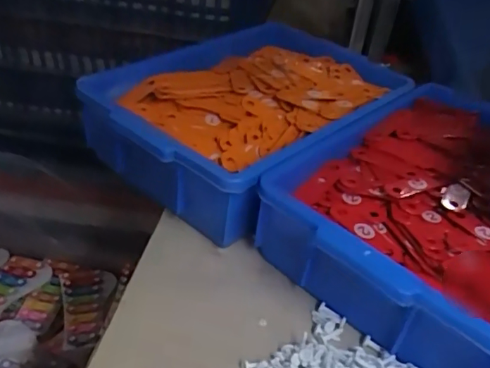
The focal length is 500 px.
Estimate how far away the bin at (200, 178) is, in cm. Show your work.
Endpoints: (78, 96), (414, 85)
True size ~ 40.7 cm
Size in pixels = sqrt((414 - 78)**2 + (96 - 85)**2) = 336 px
Distance = focal length * true size / size in pixels = 500 * 40.7 / 336 = 60.6 cm
